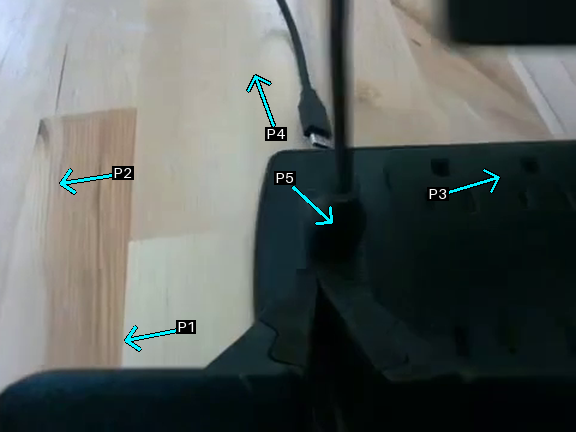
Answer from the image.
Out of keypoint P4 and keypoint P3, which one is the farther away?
Keypoint P4

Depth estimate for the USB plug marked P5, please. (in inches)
4.5 inches

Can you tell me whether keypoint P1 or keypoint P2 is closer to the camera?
Keypoint P1

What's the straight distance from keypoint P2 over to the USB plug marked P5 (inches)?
4.9 inches

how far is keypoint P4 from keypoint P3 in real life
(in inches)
4.8 inches

